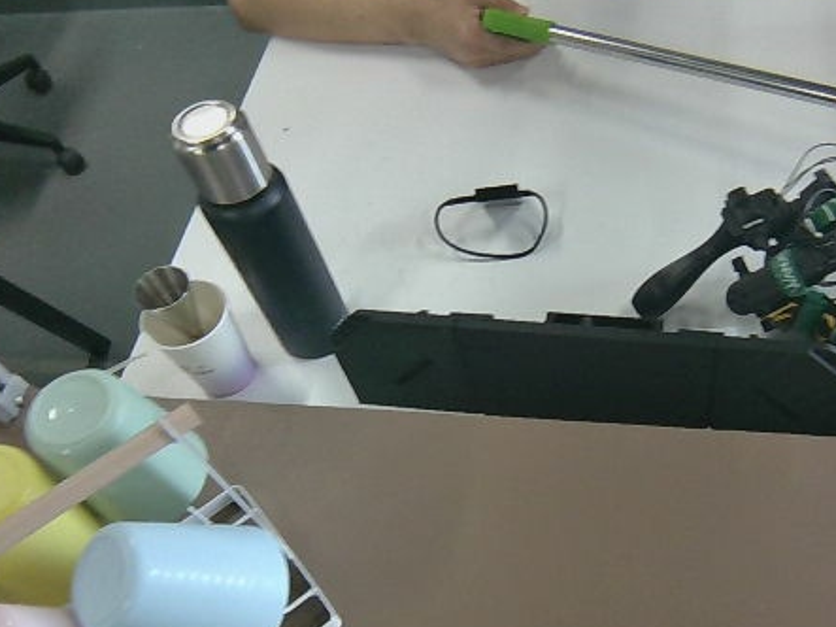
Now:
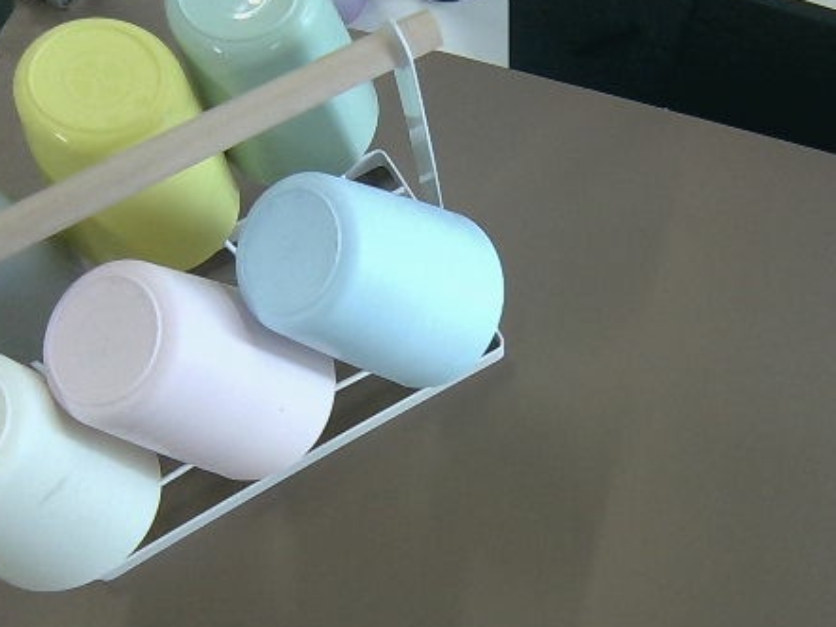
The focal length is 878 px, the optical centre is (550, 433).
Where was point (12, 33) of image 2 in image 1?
out of view
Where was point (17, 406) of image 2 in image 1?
out of view
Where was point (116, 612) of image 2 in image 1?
out of view
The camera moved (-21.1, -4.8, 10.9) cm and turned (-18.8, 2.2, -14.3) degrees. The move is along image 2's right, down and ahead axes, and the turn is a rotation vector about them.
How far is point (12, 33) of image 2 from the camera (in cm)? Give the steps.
Same point in image 1: out of view, so can't triangulate
Estimated depth ~ 49.1 cm
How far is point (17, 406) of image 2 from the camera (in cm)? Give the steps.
Same point in image 1: out of view, so can't triangulate
Estimated depth ~ 27.6 cm
